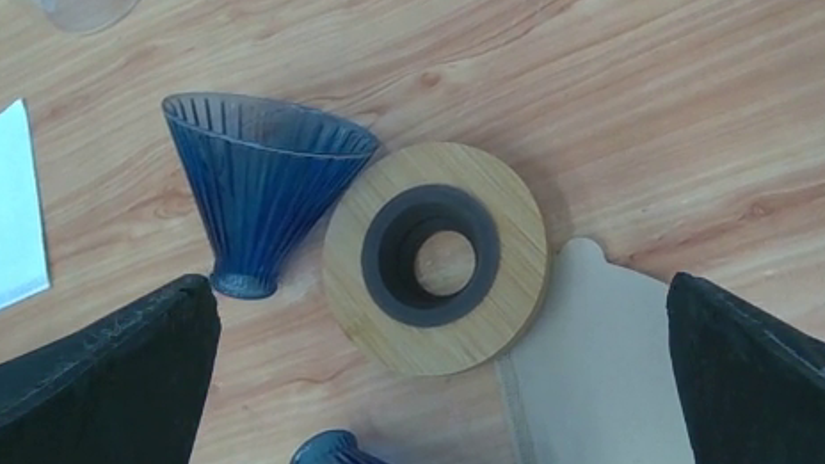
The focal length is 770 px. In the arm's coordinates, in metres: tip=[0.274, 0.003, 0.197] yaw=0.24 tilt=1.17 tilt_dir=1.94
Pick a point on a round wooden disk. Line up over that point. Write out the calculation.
Round wooden disk: at (431, 351)
Going straight down, the gripper lands at: (558, 355)
Offset right in the picture ≈ -0.049 m
Offset up in the picture ≈ 0.002 m
Picture right, in the arm's axes = (cos(yaw), sin(yaw)) = (cos(0.24), sin(0.24)) = (0.971, 0.238)
Picture up, in the arm's axes = (-sin(yaw), cos(yaw)) = (-0.238, 0.971)
Move = offset right × picture right + offset up × picture up = -0.049 × (0.971, 0.238) + 0.002 × (-0.238, 0.971) = (-0.048, -0.010) m
Target = tip + move = (0.274, 0.003) + (-0.048, -0.010) = (0.226, -0.007) m
Length of the move = √((-0.048)² + (-0.010)²) = 0.049 m
Lined up before moving (within 0.02 m)? 0.049 ≥ 0.02, so no
